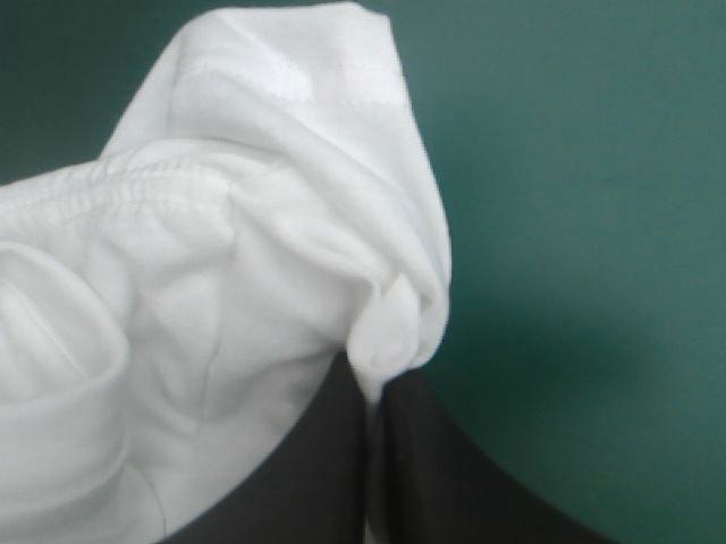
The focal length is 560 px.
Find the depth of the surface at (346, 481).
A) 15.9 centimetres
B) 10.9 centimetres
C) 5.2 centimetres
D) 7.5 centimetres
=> D) 7.5 centimetres
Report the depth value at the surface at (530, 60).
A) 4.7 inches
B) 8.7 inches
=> A) 4.7 inches
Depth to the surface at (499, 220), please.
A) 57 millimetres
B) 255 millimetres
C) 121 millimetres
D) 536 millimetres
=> C) 121 millimetres
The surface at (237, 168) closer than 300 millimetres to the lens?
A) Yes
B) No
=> A) Yes
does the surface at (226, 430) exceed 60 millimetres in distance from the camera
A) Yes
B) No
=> A) Yes
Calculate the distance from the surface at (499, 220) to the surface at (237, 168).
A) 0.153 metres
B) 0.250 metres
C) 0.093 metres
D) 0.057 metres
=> D) 0.057 metres
